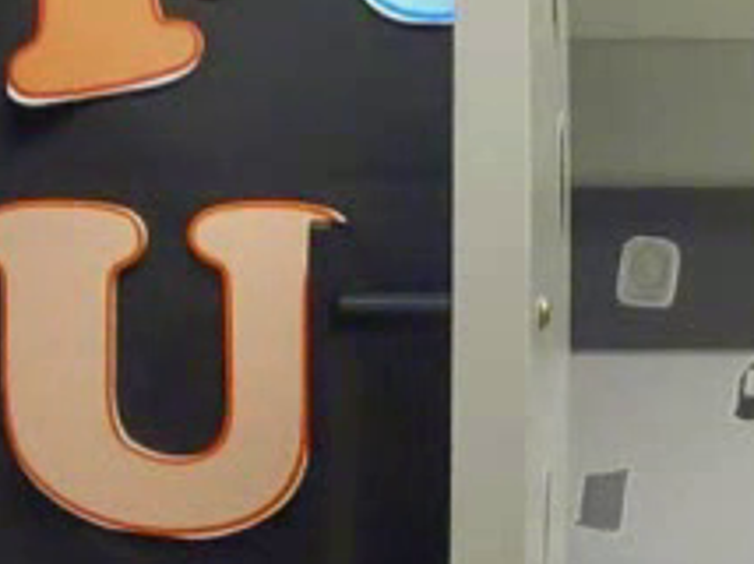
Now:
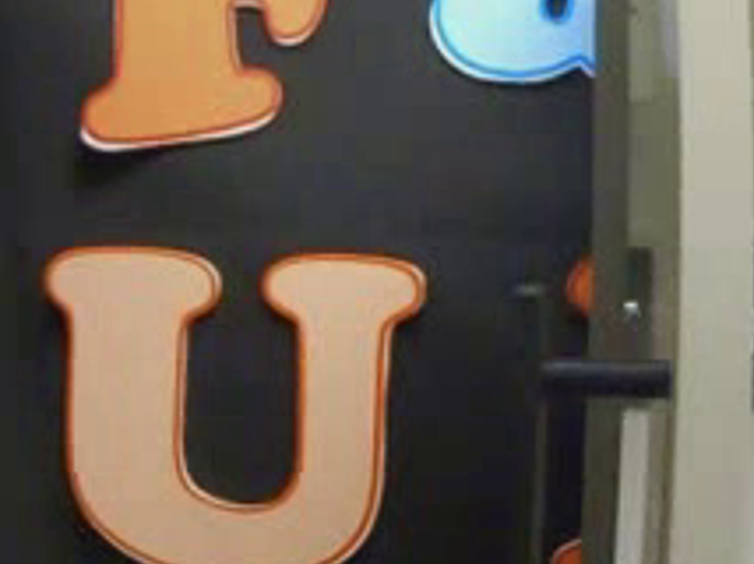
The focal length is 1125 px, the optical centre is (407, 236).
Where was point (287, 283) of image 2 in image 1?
[212, 232]
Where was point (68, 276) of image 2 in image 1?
out of view
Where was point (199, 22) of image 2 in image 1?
out of view
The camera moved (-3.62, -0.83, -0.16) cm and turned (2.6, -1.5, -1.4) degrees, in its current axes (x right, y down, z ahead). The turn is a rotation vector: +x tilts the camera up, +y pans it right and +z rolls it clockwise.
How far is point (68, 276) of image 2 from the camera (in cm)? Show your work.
Same point in image 1: out of view, so can't triangulate
Estimated depth ≈ 90.6 cm
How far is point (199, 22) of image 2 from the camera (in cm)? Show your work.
Same point in image 1: out of view, so can't triangulate
Estimated depth ≈ 92.4 cm
